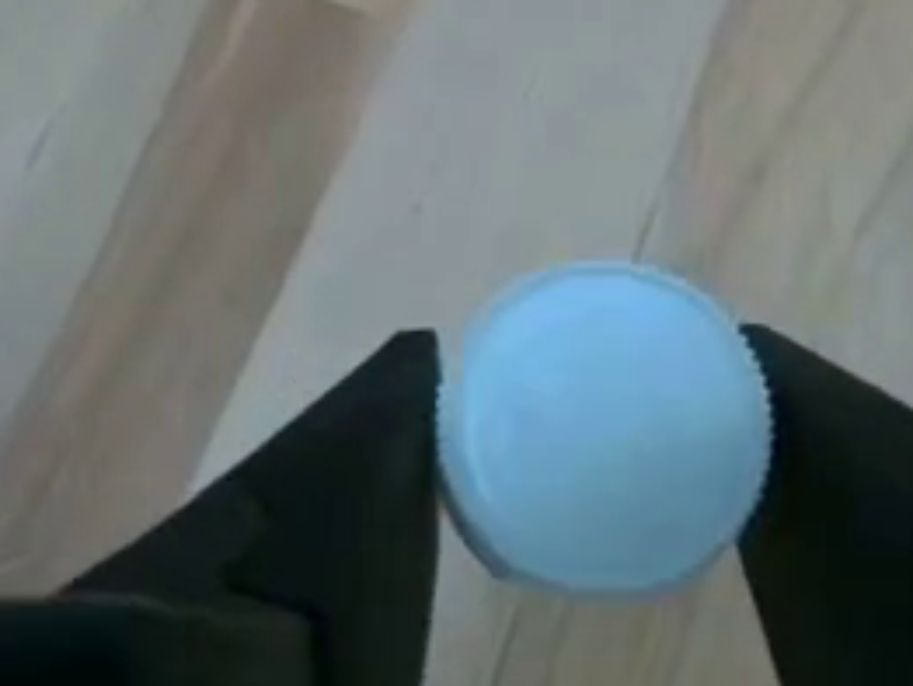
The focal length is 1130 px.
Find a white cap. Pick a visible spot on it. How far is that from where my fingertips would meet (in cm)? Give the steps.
Where the fingertips would meet: at (578, 384), depth ≈ 11.0 cm
White cap: at (608, 416), depth ≈ 8.9 cm
Ahead = object depth - fingertip depth = 8.9 - 11.0 = -2.1 cm
Right of the fingertips ≈ 0.0 cm
Down from the fingertips ≈ -0.1 cm
Straight-line distance = sqrt(ahead^2 + right^2 + down^2) = sqrt((-2.1)^2 + 0.0^2 + (-0.1)^2) = 2.1 cm
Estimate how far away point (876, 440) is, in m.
0.08
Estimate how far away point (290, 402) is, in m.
0.15
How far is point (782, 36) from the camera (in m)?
0.17
